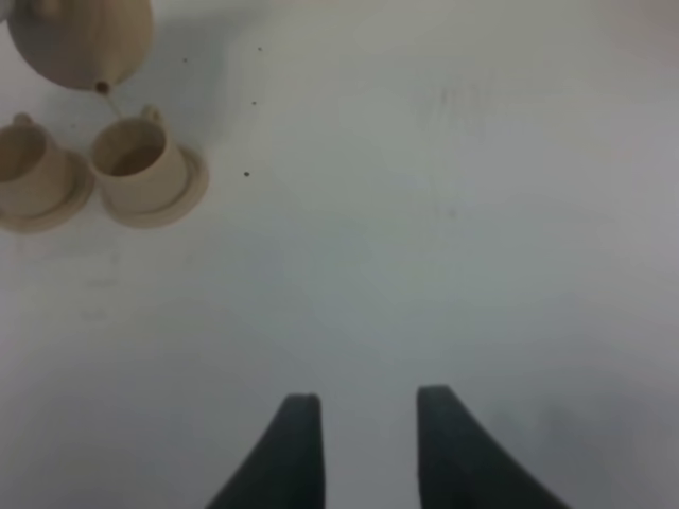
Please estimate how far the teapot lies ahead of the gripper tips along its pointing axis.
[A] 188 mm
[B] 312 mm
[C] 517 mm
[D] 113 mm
[B]
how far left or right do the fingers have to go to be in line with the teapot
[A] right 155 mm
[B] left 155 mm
[B]
